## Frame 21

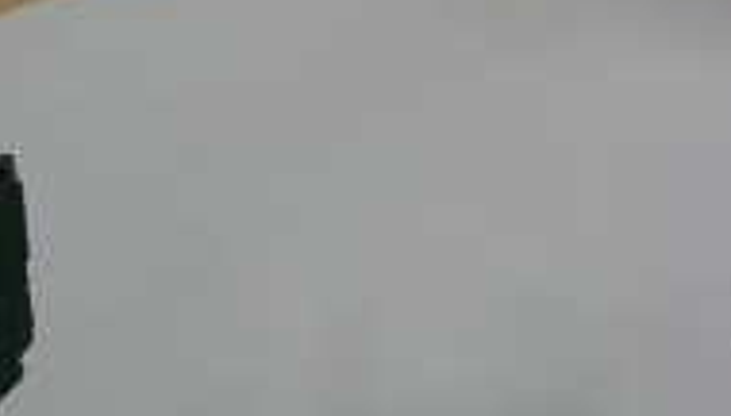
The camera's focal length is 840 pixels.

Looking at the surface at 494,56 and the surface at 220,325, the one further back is the surface at 494,56.
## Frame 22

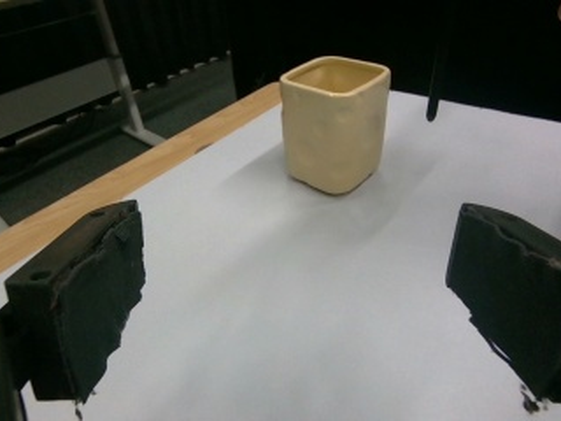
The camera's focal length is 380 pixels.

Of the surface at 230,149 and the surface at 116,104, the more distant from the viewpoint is the surface at 116,104.
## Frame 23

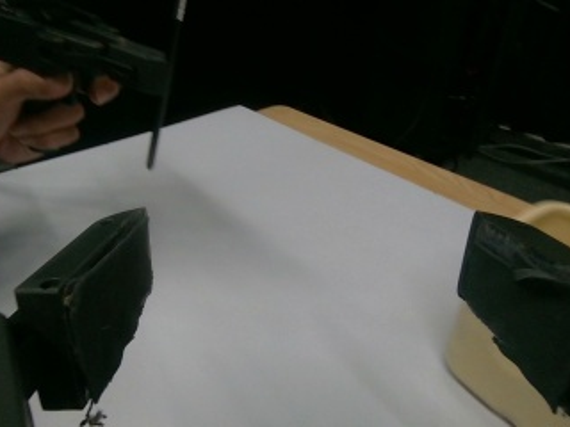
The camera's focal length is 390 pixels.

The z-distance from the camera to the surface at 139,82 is 25 centimeters.
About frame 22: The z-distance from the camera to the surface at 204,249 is 35 centimeters.
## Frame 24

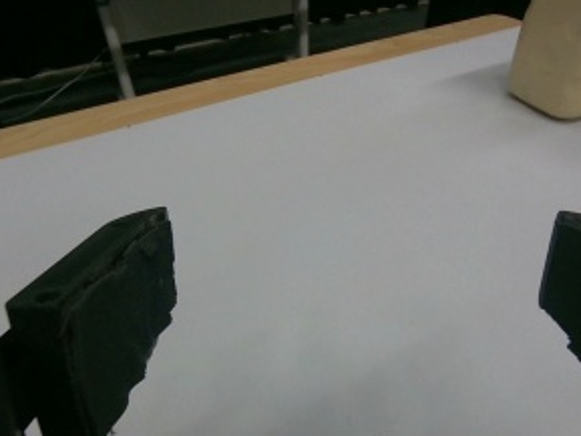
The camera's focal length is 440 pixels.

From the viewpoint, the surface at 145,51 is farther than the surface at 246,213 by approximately 177 centimeters.
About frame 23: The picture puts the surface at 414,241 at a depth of 39 centimeters.
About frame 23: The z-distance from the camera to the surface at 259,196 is 46 centimeters.
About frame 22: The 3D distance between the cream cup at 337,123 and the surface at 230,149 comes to 18 centimeters.
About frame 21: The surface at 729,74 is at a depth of 34 centimeters.
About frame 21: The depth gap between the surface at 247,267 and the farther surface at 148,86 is 7 centimeters.
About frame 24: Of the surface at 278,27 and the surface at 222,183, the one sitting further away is the surface at 278,27.
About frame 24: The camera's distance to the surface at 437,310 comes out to 23 centimeters.
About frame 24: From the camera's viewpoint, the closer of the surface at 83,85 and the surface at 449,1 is the surface at 449,1.
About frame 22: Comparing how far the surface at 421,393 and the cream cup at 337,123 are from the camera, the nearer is the surface at 421,393.
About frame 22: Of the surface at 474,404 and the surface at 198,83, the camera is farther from the surface at 198,83.
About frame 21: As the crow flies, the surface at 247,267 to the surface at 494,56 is 15 centimeters.
